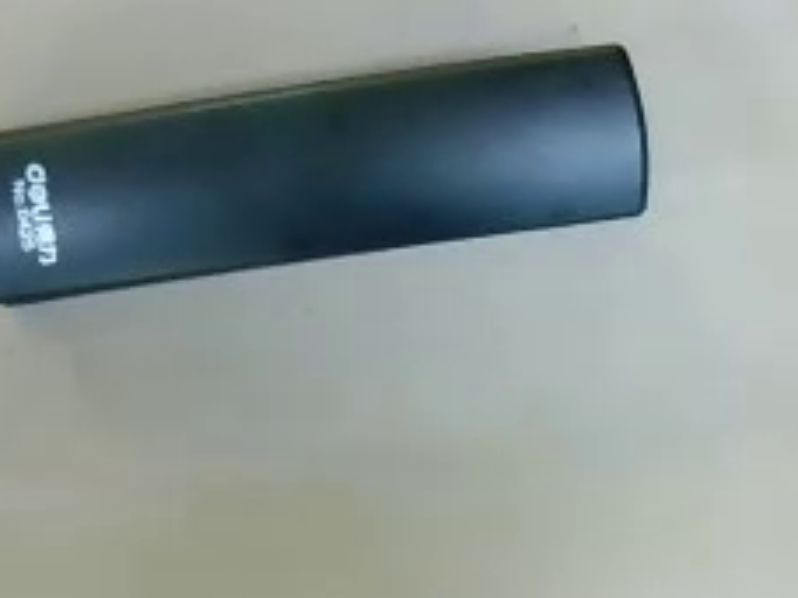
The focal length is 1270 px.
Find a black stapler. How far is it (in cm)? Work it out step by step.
Pixel: (299, 176)
Edge pixels: (291, 87), (316, 260)
Span in the image = √((316 − 291)² + (260 − 87)²) = 175 px
Actual span ≈ 2.7 cm
Depth = focal length × actual span / span in the image = 1270 × 2.7 / 175 = 19.6 cm
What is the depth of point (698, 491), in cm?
25.2
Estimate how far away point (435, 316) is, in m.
0.245
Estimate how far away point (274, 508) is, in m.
0.247
